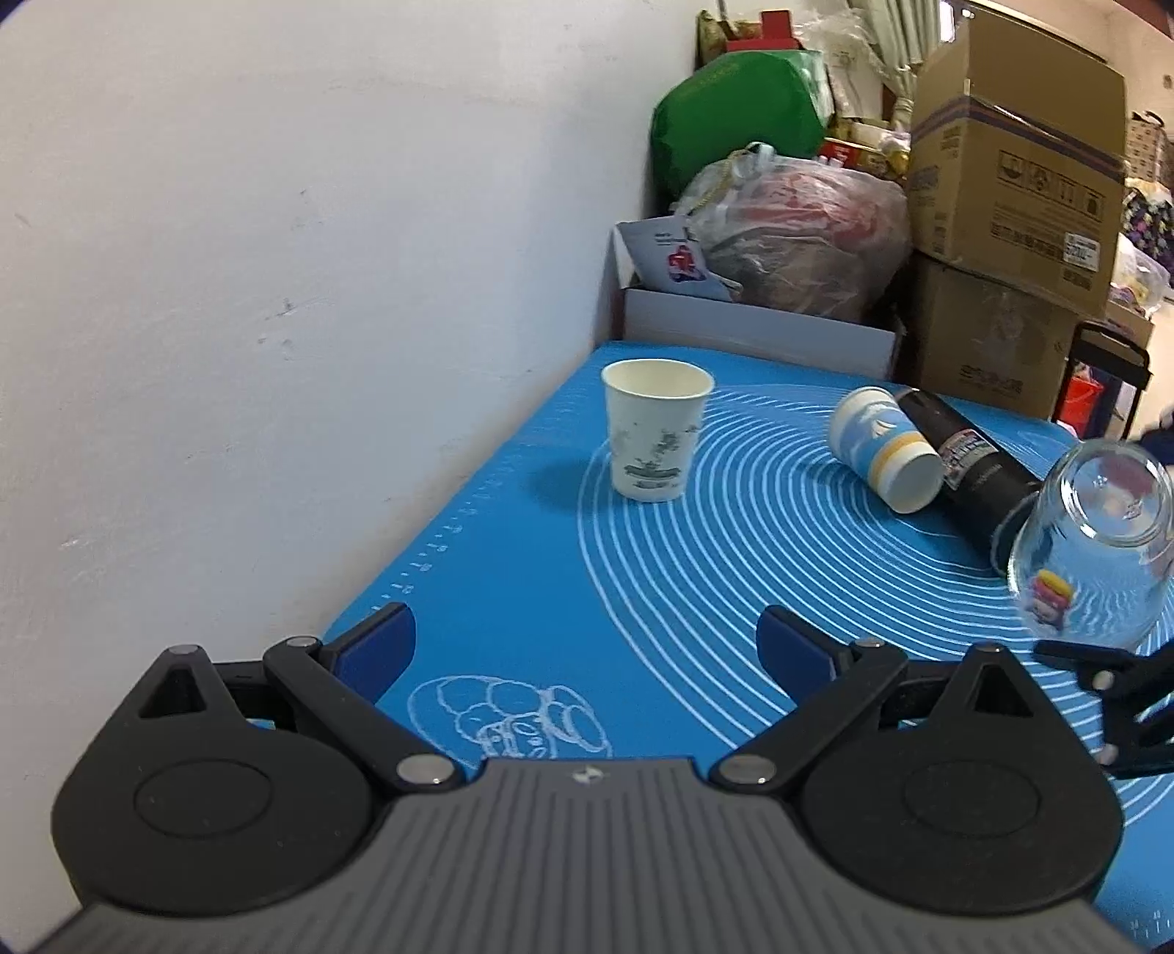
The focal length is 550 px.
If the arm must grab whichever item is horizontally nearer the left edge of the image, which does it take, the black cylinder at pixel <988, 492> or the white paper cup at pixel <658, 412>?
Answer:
the white paper cup
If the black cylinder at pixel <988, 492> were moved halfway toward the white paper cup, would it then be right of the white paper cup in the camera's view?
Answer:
yes
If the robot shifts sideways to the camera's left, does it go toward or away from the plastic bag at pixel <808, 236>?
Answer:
away from
